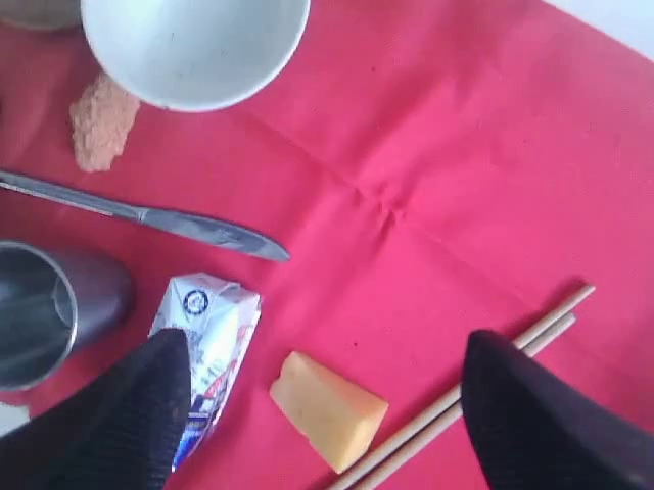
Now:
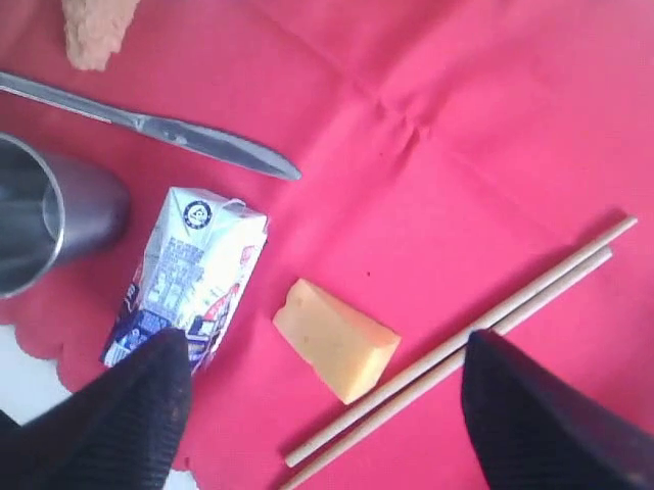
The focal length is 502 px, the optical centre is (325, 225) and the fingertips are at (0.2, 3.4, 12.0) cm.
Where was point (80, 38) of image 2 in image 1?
[87, 145]
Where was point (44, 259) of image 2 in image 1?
[62, 345]
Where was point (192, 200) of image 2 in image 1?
[191, 289]
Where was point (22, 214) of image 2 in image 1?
[36, 309]
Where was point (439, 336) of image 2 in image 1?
[424, 401]
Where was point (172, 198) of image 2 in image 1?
[173, 288]
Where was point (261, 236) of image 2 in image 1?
[255, 313]
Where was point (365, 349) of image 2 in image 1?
[355, 418]
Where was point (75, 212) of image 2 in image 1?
[85, 301]
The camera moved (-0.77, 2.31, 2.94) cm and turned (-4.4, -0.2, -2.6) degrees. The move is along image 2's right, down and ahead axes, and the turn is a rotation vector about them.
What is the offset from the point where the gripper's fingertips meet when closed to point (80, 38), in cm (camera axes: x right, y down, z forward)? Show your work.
Same point in image 1: (87, 145)
Lens distortion: small
With the camera's turn undone = (87, 145) rotated by (4.4, 0.2, 2.6) degrees = (90, 94)
Parallax in y = 94 − 38 = 56 px
Pixels from centre = 94 − 225 = -131 px
Depth = (focal length × move down − pixels from centre × move ahead) / parallax = (502 × 2.31 − (-131) × 2.94) / 56 = (1159.62 − (-385.14)) / 56 = 1544.76 / 56 = 27.6 cm
Right of the camera ≈ -13.2 cm
Down from the camera ≈ -10.1 cm
From the fingertips = (right, down, depth) − fingertips = (-13.2, -10.1, 27.6) − (0.2, 3.4, 12.0) = (-13.4, -13.5, 15.6) cm
Between the fingers? no
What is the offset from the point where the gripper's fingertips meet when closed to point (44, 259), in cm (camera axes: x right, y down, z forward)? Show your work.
Same point in image 1: (62, 345)
Lens distortion: small
With the camera's turn undone = (62, 345) rotated by (4.4, 0.2, 2.6) degrees = (64, 293)
Parallax in y = 293 − 259 = 34 px
Pixels from centre = 293 − 225 = 68 px
Depth = (focal length × move down − pixels from centre × move ahead) / parallax = (502 × 2.31 − 68 × 2.94) / 34 = (1159.62 − 199.92) / 34 = 959.7 / 34 = 28.2 cm
Right of the camera ≈ -15.6 cm
Down from the camera ≈ 1.9 cm
From the fingertips = (right, down, depth) − fingertips = (-15.6, 1.9, 28.2) − (0.2, 3.4, 12.0) = (-15.8, -1.5, 16.2) cm
Between the fingers? no
